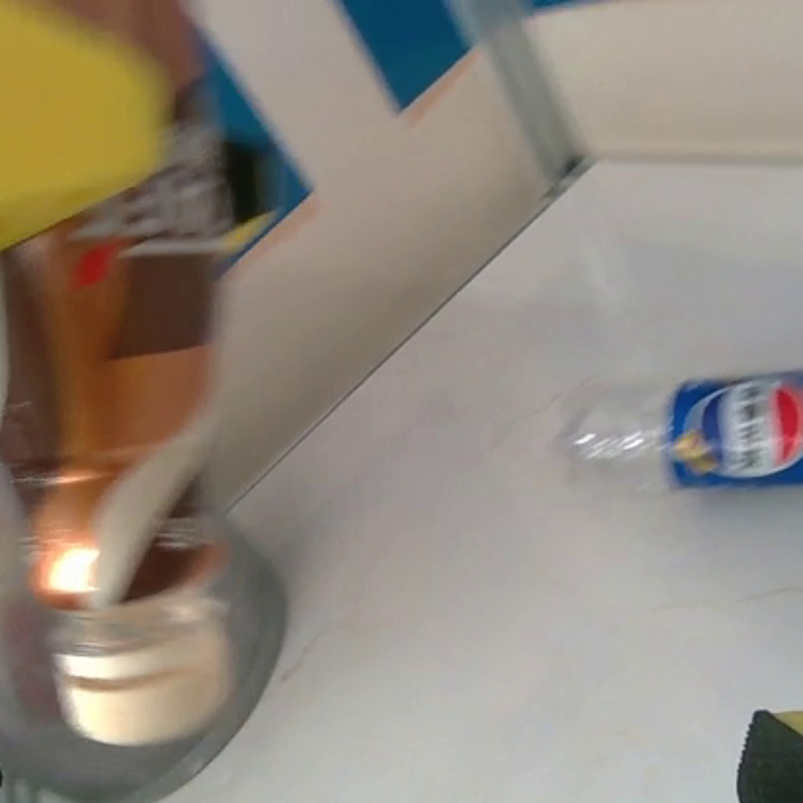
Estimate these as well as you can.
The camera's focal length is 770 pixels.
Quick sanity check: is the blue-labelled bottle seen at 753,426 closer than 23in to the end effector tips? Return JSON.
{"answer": true}
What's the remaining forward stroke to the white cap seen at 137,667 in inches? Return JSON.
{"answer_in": 1.8}
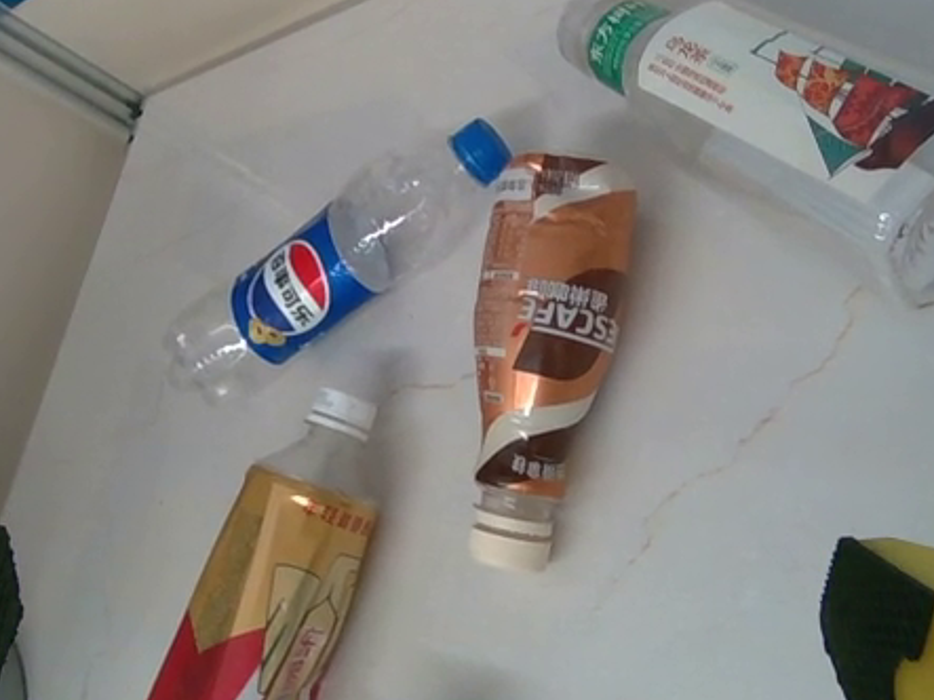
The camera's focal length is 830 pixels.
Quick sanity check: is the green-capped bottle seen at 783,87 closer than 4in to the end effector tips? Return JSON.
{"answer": false}
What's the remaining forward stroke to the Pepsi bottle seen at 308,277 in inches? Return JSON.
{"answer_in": 12.3}
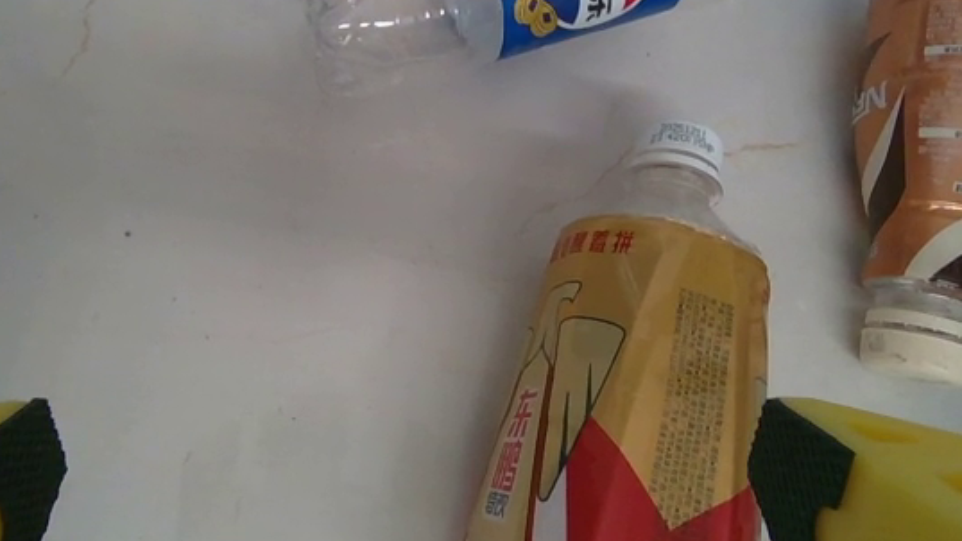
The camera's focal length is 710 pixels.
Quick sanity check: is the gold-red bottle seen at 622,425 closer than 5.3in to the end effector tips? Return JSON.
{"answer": true}
